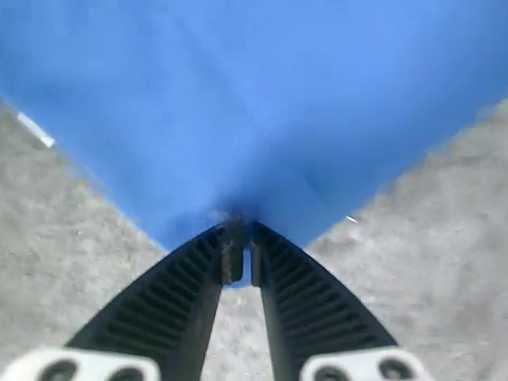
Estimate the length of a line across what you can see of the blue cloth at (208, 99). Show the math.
Actual size ≈ 16.5 cm
Endpoints: (5, 99), (498, 99)
Size in pixels = 498 - 5 = 493 px
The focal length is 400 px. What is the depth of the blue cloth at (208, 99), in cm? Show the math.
Depth = focal length · actual size / size in pixels = 400 · 16.5 / 493 = 13.4 cm
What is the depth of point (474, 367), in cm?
19.2
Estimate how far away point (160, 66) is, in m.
0.126
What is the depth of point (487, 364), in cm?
19.1
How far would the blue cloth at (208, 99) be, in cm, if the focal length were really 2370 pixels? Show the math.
Depth = focal length · actual size / size in pixels = 2370 · 16.5 / 493 = 79.3 cm
